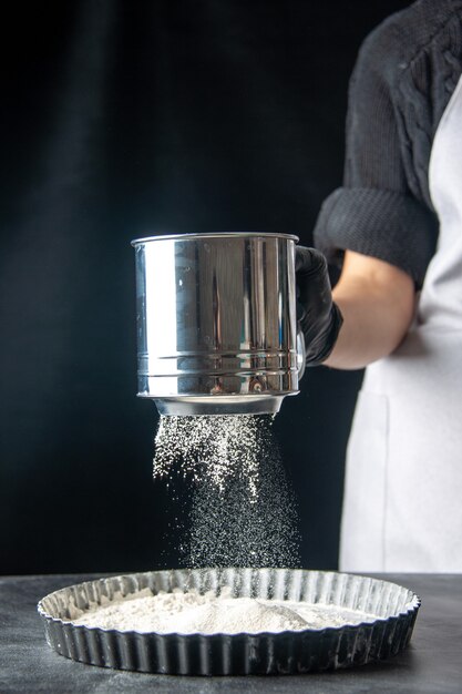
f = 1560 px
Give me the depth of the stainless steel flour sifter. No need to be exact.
That's 1.1 metres.
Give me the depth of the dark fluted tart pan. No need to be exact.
That's 1.0 metres.
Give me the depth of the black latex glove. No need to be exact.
That's 1.4 metres.
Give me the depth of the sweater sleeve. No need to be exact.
That's 1.7 metres.
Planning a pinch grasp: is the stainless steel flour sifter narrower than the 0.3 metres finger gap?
yes
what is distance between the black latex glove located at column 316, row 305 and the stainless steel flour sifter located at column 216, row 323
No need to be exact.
About 0.3 metres.
